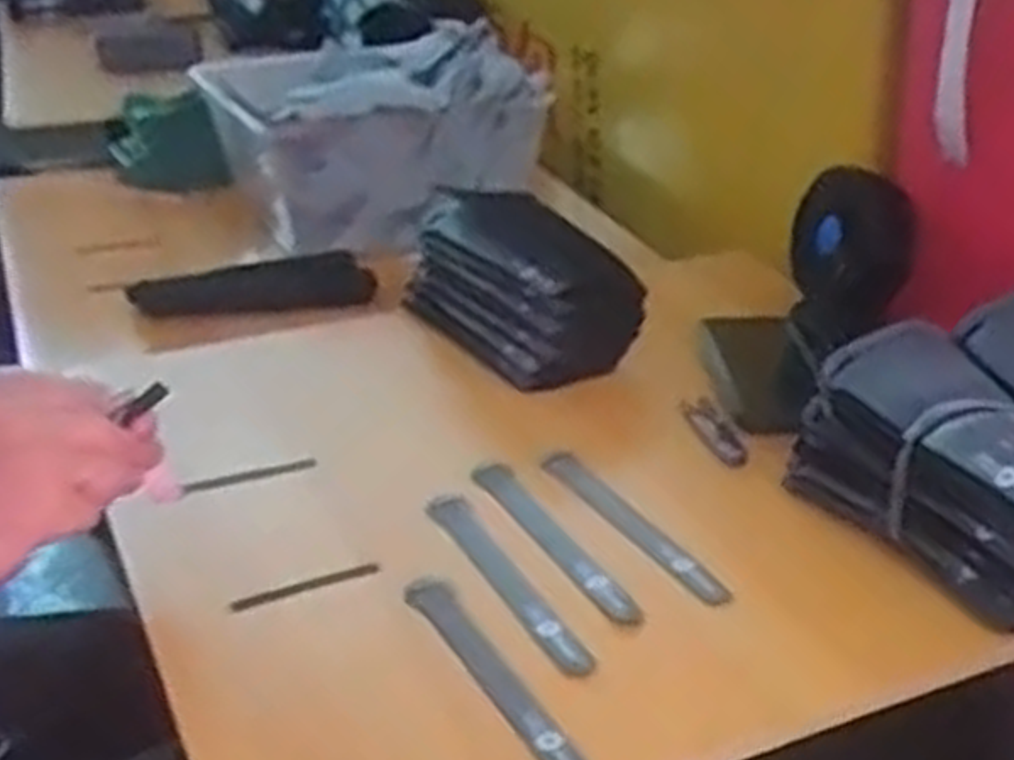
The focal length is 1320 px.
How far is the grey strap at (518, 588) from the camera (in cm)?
75.5
